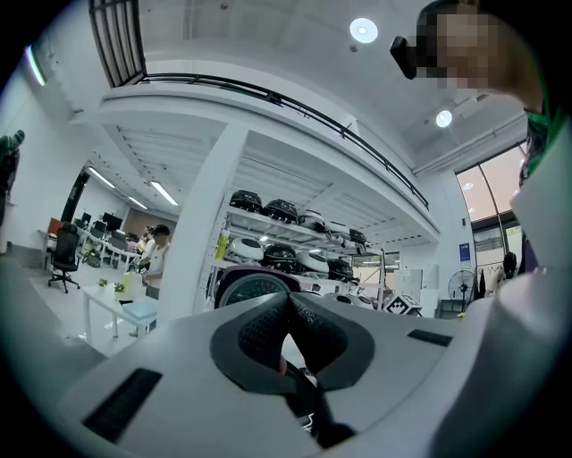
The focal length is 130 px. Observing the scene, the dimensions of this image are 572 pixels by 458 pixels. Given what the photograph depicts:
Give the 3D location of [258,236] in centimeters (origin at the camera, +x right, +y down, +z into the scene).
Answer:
(-34.1, 8.6, 168.1)

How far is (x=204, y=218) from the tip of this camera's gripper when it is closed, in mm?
925

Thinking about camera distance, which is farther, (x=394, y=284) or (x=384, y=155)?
(x=394, y=284)

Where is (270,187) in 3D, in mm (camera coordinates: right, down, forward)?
(-300, -827, 2553)

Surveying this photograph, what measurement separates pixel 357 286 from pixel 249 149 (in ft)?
7.120

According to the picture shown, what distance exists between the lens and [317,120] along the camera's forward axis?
75.05 inches

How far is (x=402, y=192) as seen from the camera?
6.175 feet

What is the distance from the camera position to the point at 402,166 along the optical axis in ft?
10.793

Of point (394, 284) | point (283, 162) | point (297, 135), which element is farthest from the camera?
point (394, 284)

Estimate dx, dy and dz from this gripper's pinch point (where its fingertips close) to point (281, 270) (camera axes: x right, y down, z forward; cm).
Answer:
(-4.6, 28.2, 97.1)

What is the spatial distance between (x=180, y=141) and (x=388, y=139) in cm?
499.3

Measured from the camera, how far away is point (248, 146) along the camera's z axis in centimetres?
132.1

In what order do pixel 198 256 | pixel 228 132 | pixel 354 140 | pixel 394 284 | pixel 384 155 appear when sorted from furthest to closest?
pixel 394 284 > pixel 384 155 > pixel 354 140 > pixel 228 132 > pixel 198 256

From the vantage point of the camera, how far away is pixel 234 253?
1.028 metres

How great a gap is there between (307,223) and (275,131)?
1.010 meters

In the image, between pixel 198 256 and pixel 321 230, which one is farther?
pixel 321 230

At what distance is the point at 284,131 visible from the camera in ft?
4.102

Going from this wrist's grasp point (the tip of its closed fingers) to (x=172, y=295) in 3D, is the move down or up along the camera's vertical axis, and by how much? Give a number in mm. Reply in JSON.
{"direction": "down", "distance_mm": 368}

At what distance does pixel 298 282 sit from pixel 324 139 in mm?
1616

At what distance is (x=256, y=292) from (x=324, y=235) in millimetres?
1028

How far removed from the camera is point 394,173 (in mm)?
2470

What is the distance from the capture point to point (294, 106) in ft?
5.734

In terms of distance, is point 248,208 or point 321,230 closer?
point 248,208

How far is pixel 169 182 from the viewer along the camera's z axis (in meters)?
2.745

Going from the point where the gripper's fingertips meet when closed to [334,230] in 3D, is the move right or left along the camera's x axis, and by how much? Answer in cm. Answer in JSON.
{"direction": "right", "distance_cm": 50.4}

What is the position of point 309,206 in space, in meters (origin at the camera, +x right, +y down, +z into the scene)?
(0.510, -0.504, 2.823)

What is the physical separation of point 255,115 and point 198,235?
1.317 m
